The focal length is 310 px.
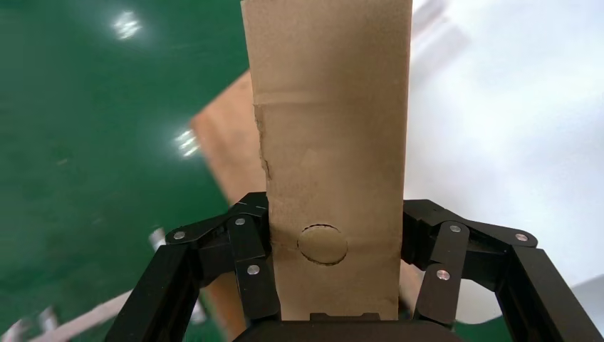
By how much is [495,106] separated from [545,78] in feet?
0.254

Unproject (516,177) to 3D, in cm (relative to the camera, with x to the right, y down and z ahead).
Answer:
(34.8, 0.5, 50.0)

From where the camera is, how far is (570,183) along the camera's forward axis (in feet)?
1.564

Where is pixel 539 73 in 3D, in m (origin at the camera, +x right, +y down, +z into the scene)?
(0.370, -0.158, 0.480)

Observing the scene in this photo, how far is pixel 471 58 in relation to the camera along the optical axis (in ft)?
1.669

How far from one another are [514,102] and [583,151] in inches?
4.83

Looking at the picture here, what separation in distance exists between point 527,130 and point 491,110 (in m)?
0.061

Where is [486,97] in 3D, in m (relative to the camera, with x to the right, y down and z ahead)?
(0.304, -0.128, 0.508)

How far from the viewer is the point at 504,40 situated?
491 millimetres

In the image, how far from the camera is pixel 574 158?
0.474 meters

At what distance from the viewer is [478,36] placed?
0.502 meters

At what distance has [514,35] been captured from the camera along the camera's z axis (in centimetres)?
48.6

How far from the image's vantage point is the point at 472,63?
50.9cm

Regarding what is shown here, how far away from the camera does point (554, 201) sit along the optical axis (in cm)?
48.5

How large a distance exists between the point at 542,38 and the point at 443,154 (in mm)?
225

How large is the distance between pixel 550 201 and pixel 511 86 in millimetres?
193

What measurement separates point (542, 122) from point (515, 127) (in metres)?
0.037

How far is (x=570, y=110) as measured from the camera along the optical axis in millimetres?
471
